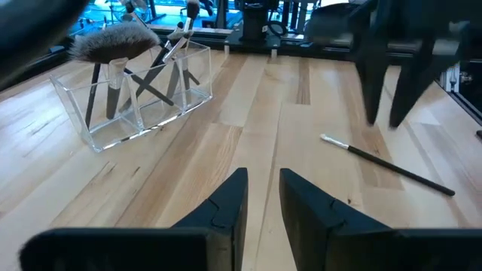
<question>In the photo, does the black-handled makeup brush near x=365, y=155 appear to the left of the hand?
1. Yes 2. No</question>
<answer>2</answer>
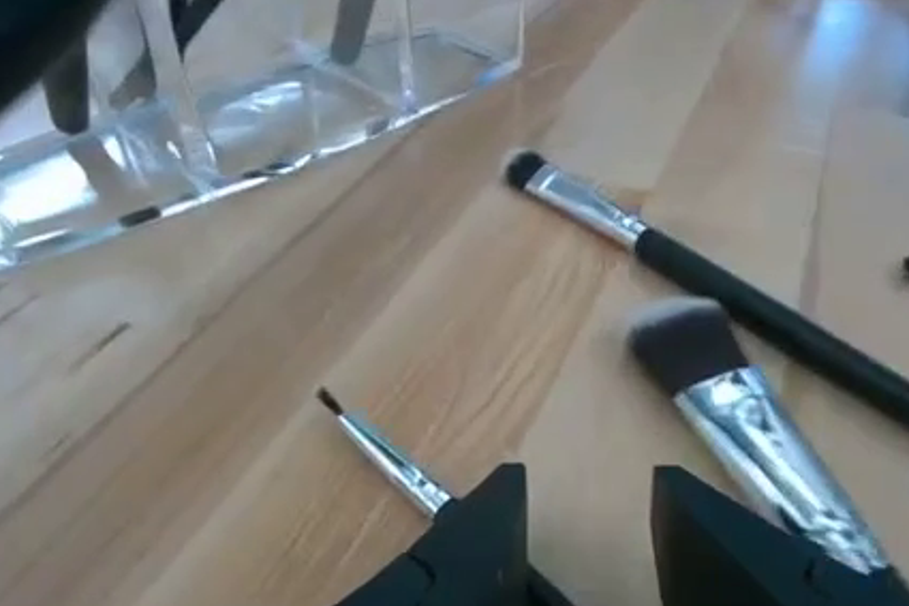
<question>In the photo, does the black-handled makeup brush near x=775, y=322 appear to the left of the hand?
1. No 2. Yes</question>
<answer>1</answer>
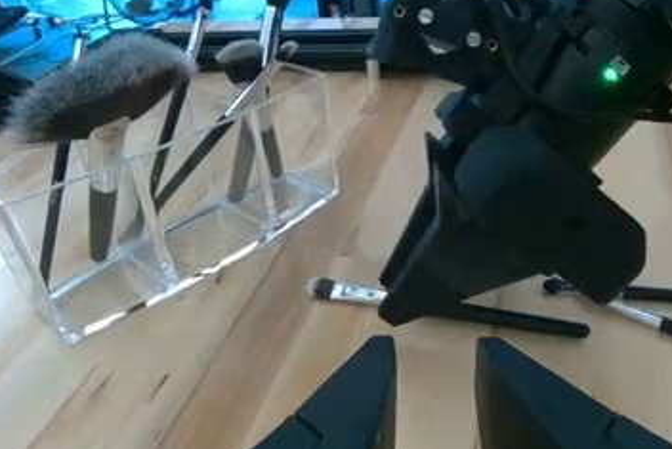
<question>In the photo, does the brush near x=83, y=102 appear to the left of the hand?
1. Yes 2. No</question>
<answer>1</answer>
